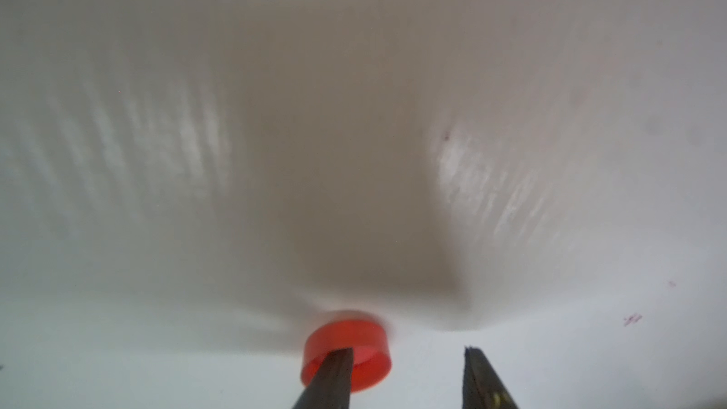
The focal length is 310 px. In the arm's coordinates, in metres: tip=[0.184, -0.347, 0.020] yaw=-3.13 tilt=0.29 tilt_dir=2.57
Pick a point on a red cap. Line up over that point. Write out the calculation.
Red cap: at (350, 333)
Spot straight below the gripper: (400, 344)
Error right in the image ≈ -0.016 m
Error up in the image ≈ 0.016 m
Image right, in the arm's axes = (cos(yaw), sin(yaw)) = (cos(-3.13), sin(-3.13)) = (-1.000, -0.012)
Image up, in the arm's axes = (-sin(yaw), cos(yaw)) = (0.012, -1.000)
Move = error right * image right + error up * image up = -0.016 * (-1.000, -0.012) + 0.016 * (0.012, -1.000) = (0.016, -0.016) m
Target = tip + move = (0.184, -0.347) + (0.016, -0.016) = (0.200, -0.363) m
Length of the move = sqrt(0.016^2 + (-0.016)^2) = 0.023 m
Lined up before moving (within 0.02 m)? 0.023 >= 0.02, so no
